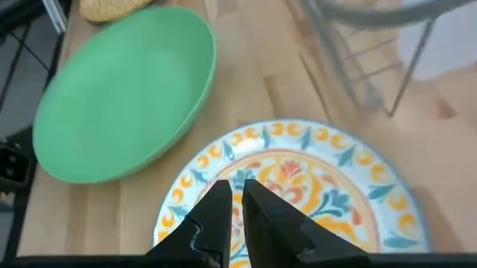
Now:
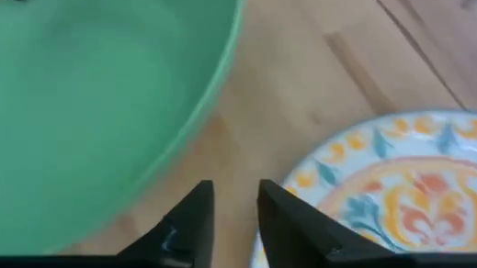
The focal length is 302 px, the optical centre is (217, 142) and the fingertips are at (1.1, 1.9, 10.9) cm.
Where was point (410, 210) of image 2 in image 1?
[272, 183]
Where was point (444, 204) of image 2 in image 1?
[294, 181]
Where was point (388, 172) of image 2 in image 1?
[267, 157]
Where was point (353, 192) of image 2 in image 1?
[242, 166]
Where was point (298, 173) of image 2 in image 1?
[211, 147]
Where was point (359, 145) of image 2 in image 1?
[252, 136]
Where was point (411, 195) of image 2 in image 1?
[276, 173]
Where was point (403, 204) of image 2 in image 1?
[269, 178]
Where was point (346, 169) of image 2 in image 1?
[241, 151]
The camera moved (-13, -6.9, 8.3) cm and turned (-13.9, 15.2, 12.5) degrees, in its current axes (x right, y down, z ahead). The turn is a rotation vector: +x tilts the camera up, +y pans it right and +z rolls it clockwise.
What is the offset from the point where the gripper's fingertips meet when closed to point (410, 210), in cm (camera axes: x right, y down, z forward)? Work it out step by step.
In image 1: (272, 183)
Lens distortion: small
With the camera's turn undone = (272, 183) rotated by (13.9, -15.2, -12.5) degrees = (191, 105)
Parallax in x = 191 − 410 = -219 px
Pixels from centre = 191 − 217 = -26 px
Depth = (focal length × move right − pixels from centre × move ahead) / parallax = (302 × (-13) − (-26) × 8.3) / (-219) = (-3926 − (-215.8)) / (-219) = -3710.2 / (-219) = 16.9 cm
Right of the camera ≈ 11.0 cm
Down from the camera ≈ 3.9 cm
Offset = (right, down, depth) − fingertips = (11.0, 3.9, 16.9) − (1.1, 1.9, 10.9) = (9.9, 2.0, 6.0) cm
Would the fingertips close on that exact spot? no
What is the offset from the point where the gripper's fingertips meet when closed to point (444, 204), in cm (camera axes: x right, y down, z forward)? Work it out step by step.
In image 1: (294, 181)
Lens distortion: small
With the camera's turn undone = (294, 181) rotated by (13.9, -15.2, -12.5) degrees = (211, 99)
Parallax in x = 211 − 444 = -233 px
Pixels from centre = 211 − 217 = -6 px
Depth = (focal length × move right − pixels from centre × move ahead) / parallax = (302 × (-13) − (-6) × 8.3) / (-233) = (-3926 − (-49.8)) / (-233) = -3876.2 / (-233) = 16.6 cm
Right of the camera ≈ 12.7 cm
Down from the camera ≈ 3.5 cm
Offset = (right, down, depth) − fingertips = (12.7, 3.5, 16.6) − (1.1, 1.9, 10.9) = (11.6, 1.6, 5.7) cm
Would the fingertips close on that exact spot? no
